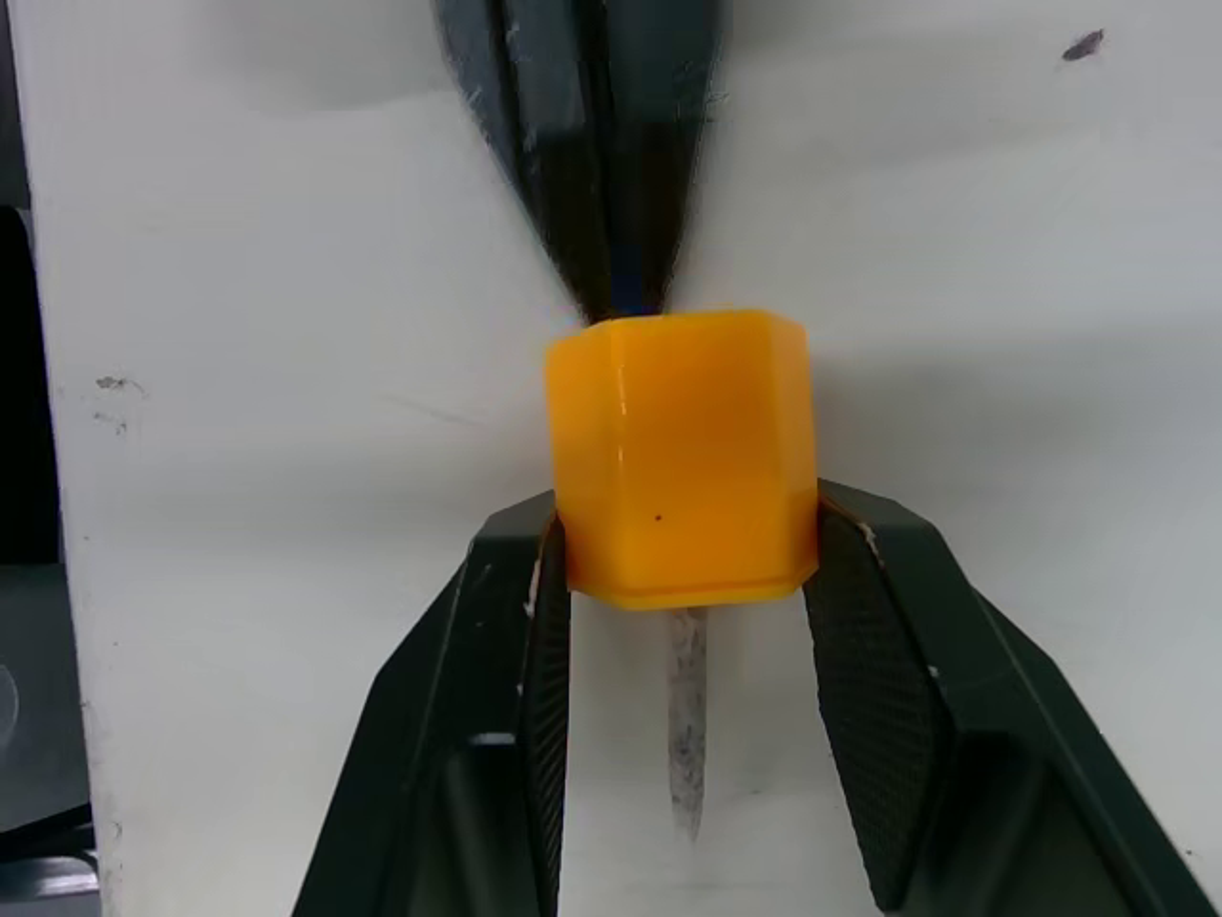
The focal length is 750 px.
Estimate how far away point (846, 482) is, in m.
0.11
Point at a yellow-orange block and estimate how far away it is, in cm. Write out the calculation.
Pixel: (680, 415)
Edge pixels: (673, 317), (696, 604)
Size in pixels = √((696 - 673)² + (604 - 317)²) = 288 px
Real size ≈ 3.1 cm
Distance from the camera = focal length × real size / size in pixels = 750 × 3.1 / 288 = 8.1 cm
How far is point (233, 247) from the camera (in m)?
0.11
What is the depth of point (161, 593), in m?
0.11
